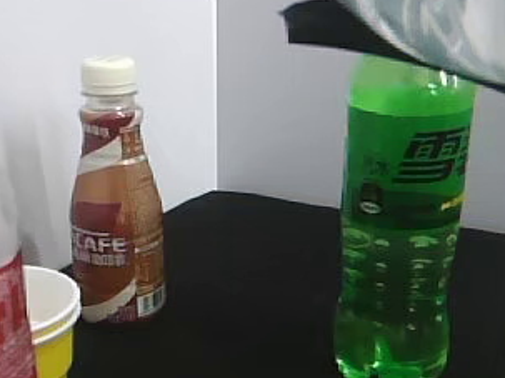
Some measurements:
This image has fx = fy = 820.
Q1. is the small brown-drink bottle at (117, 220) too wide for a gripper opening of 8.8 cm? Yes or no?
A1. no

Q2. Across the image, toward the green soda bottle at (404, 228), which way does the small brown-drink bottle at (117, 220) need to go? Left or right?
A2. right

